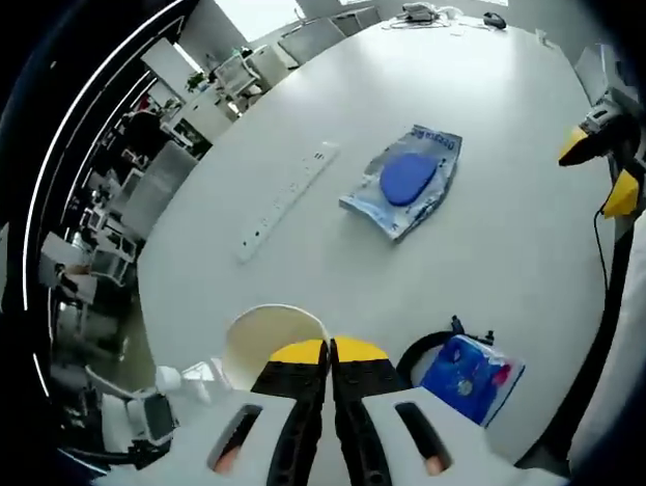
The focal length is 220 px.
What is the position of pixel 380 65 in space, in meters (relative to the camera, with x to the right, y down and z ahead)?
(0.179, -0.570, 0.517)

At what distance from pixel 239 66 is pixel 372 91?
290.0cm

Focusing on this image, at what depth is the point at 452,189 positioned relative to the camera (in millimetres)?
280

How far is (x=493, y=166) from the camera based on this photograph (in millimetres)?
259

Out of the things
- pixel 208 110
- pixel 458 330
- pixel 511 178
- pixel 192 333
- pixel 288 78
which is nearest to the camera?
pixel 458 330

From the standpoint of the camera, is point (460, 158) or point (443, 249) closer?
point (443, 249)

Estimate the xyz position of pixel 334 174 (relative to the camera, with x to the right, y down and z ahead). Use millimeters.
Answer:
(20, -124, 387)

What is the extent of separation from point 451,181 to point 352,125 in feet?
0.843

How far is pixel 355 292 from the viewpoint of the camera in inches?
11.25

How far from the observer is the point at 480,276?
8.64 inches

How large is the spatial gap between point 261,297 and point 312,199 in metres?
0.190

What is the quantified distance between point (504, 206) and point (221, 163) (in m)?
0.743

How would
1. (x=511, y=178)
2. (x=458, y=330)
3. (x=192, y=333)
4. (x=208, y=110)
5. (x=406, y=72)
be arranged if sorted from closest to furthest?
(x=458, y=330), (x=511, y=178), (x=192, y=333), (x=406, y=72), (x=208, y=110)

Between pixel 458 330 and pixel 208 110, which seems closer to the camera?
pixel 458 330

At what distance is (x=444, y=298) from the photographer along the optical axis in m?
0.232

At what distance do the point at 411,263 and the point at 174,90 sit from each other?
588.8 centimetres

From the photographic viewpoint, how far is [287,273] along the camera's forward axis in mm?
343

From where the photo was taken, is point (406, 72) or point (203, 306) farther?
point (406, 72)

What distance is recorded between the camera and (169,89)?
10.200 feet

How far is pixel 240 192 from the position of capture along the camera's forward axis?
498 millimetres

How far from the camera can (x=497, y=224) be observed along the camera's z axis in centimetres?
23.0

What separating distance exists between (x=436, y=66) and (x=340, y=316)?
2.274 feet

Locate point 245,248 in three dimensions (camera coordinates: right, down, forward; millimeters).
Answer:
(-152, 11, 409)
